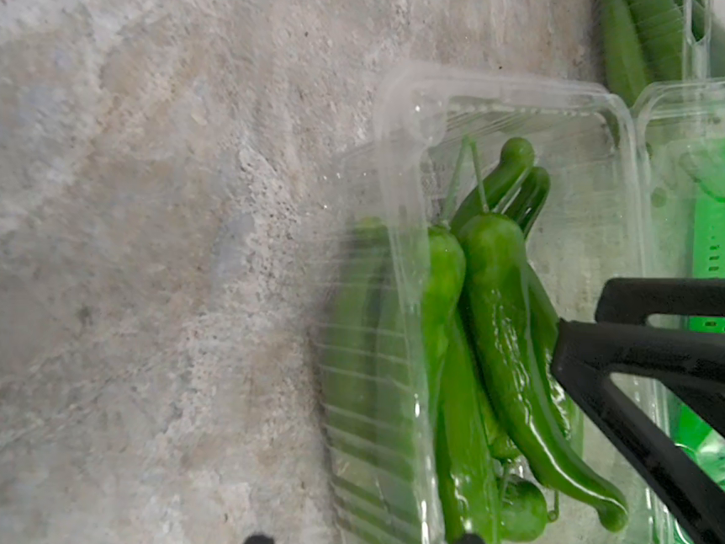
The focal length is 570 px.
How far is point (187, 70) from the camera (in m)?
0.148
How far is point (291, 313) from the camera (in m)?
0.167
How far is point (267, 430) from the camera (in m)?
0.159
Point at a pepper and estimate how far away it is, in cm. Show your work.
Location: (492, 240)
Opposite edges: (469, 221), (578, 501)
Apparent size = √((578 − 469)² + (501 − 221)²) = 300 px
True size ≈ 8.9 cm
Depth = focal length × true size ÷ apparent size = 570 × 8.9 ÷ 300 = 16.9 cm
